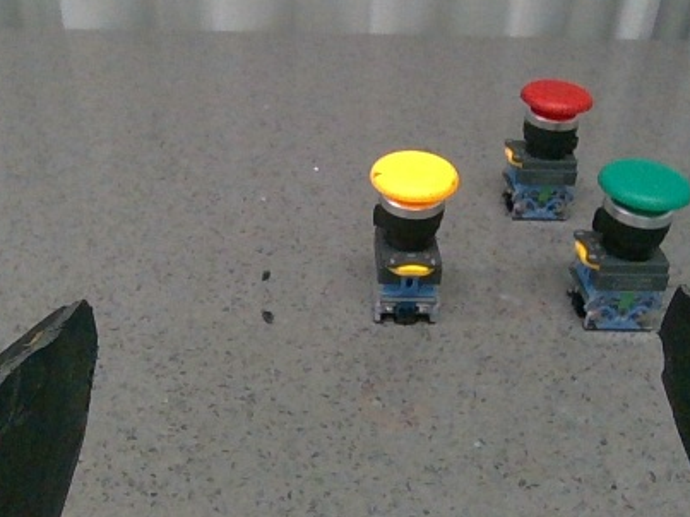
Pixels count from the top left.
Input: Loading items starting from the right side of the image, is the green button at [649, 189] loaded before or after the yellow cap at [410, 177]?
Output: Before
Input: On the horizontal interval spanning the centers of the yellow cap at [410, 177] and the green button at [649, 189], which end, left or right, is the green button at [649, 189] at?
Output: Right
